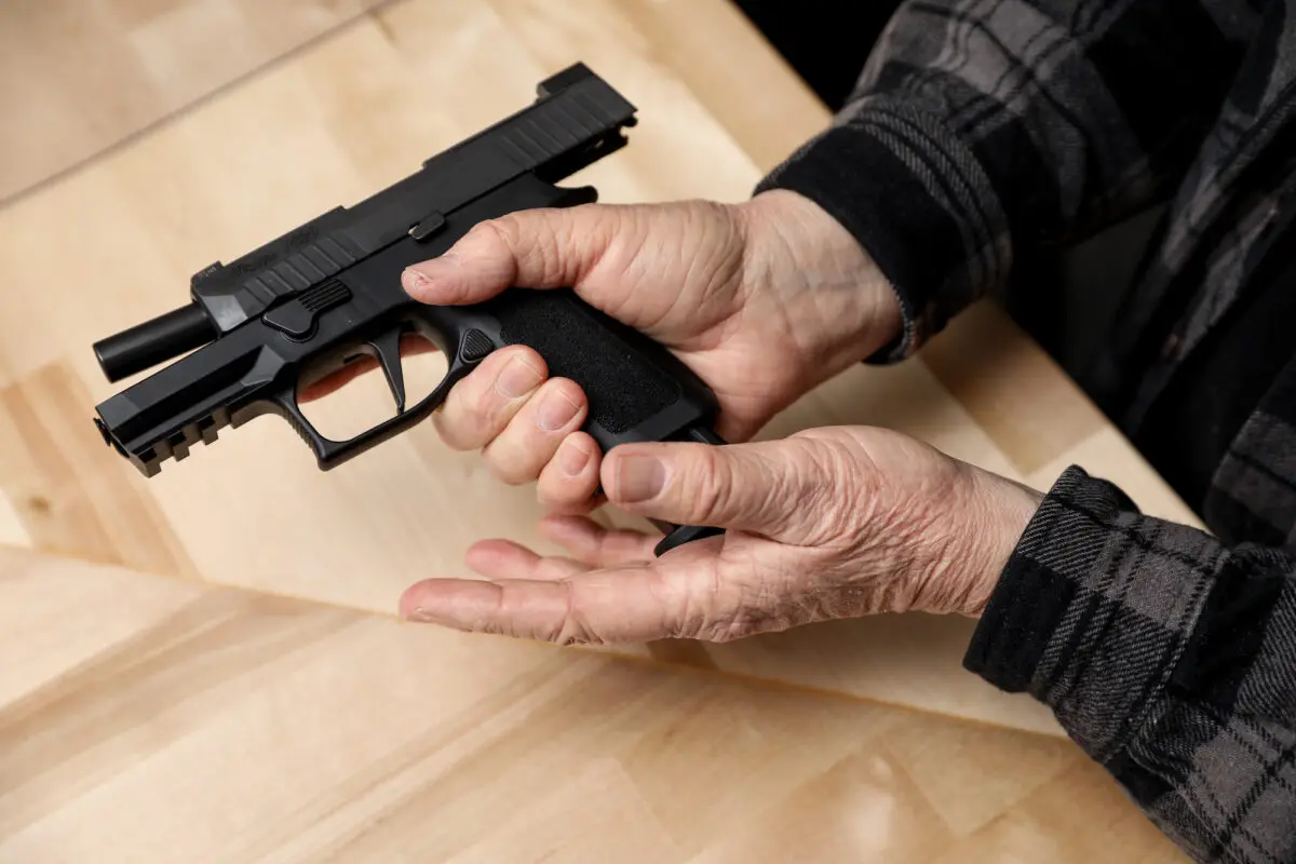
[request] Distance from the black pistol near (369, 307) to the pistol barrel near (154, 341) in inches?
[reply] 2.8 inches
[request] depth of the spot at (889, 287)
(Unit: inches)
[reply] 25.3 inches
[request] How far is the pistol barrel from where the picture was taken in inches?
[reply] 21.9 inches
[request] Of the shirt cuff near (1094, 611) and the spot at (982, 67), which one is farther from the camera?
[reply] The spot at (982, 67)
